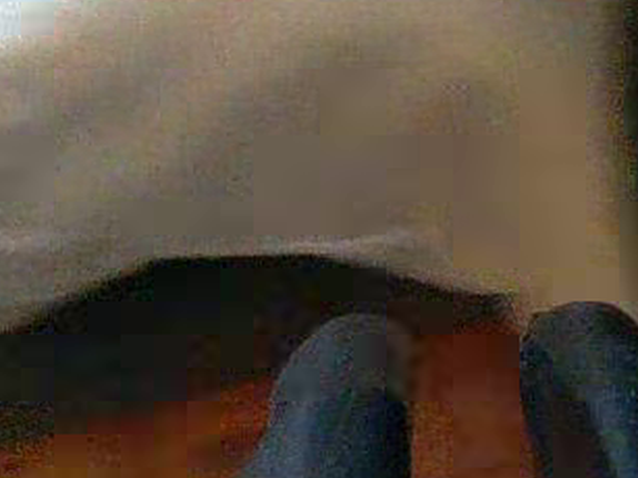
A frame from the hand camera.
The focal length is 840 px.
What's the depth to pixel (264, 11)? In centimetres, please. Around 18.7 centimetres.
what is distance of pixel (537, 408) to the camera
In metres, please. Depth: 0.087 metres.
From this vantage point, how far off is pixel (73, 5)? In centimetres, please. 18.6 centimetres or so.
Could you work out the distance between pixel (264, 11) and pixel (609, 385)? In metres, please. Roughly 0.135 metres in a straight line.
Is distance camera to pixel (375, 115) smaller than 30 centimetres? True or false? True
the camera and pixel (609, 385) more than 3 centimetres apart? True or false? True
